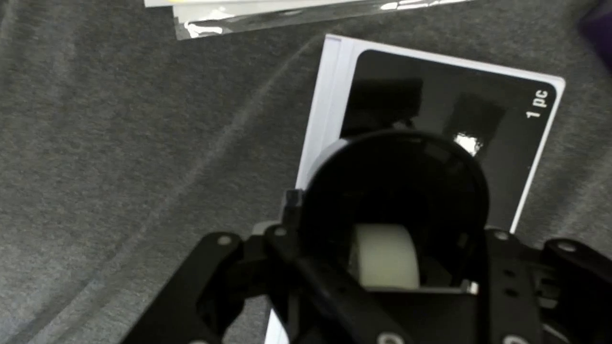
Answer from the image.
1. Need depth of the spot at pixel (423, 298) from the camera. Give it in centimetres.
9.3 centimetres.
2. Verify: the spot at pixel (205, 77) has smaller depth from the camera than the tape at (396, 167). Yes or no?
No.
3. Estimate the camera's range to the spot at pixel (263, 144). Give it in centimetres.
21.6 centimetres.
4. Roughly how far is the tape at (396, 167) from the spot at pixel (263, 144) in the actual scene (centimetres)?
10.5 centimetres.
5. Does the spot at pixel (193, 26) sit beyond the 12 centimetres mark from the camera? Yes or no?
Yes.
